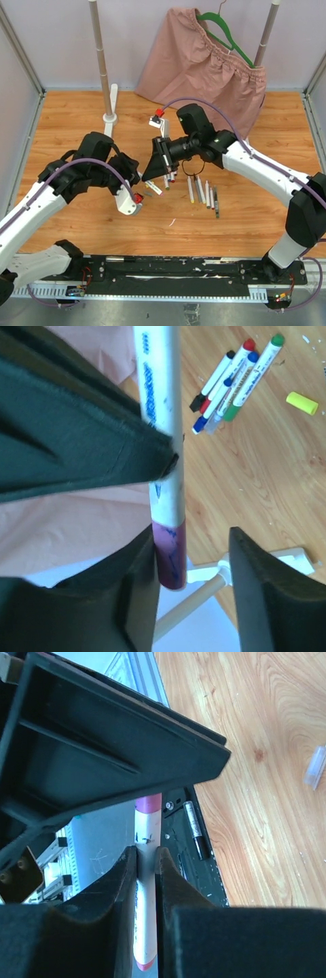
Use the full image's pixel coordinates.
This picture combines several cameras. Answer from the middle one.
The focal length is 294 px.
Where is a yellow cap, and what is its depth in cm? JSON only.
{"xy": [301, 403], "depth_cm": 29.0}
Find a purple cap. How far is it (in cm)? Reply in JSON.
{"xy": [170, 553], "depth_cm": 11.3}
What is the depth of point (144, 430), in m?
0.087
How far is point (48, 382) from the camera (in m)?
0.080
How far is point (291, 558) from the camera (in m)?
0.396
